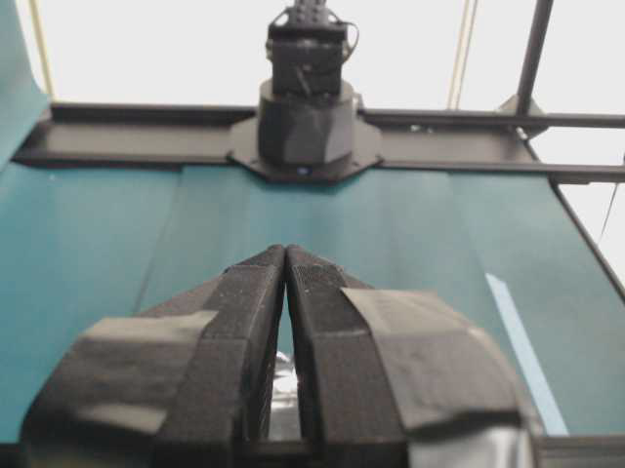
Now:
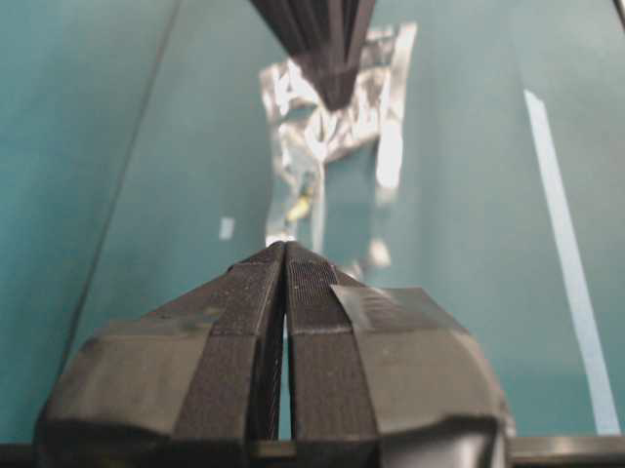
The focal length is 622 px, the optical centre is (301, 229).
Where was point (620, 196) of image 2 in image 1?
[592, 359]
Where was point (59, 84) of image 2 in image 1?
[53, 303]
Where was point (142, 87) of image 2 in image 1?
[131, 300]
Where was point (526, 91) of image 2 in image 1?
[488, 274]
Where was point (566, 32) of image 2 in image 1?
[515, 220]
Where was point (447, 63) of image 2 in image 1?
[411, 256]
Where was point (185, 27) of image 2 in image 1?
[170, 246]
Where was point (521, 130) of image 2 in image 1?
[488, 307]
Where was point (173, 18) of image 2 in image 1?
[160, 238]
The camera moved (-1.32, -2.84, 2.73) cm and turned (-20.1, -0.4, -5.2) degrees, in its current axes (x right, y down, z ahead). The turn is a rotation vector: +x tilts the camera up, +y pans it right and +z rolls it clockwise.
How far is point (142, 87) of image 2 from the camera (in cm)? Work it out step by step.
In image 1: (131, 300)
Lens distortion: small
Corrected for the turn = (131, 300) rotated by (20.1, 0.4, 5.2) degrees = (136, 63)
Shift in y = 63 - 87 = -24 px
Pixels from centre = 63 - 229 = -166 px
Depth = (focal length · move down - pixels from centre · move ahead) / shift = (622 · (-2.84) - (-166) · 2.73) / (-24) = (-1766.48 - (-453.18)) / (-24) = -1313.3 / (-24) = 54.7 cm
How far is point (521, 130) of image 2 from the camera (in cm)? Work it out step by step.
In image 1: (488, 307)
Lens distortion: small
Corrected for the turn = (488, 307) rotated by (20.1, 0.4, 5.2) degrees = (497, 104)
Shift in y = 104 - 130 = -26 px
Pixels from centre = 104 - 229 = -125 px
Depth = (focal length · move down - pixels from centre · move ahead) / shift = (622 · (-2.84) - (-125) · 2.73) / (-26) = (-1766.48 - (-341.25)) / (-26) = -1425.23 / (-26) = 54.8 cm
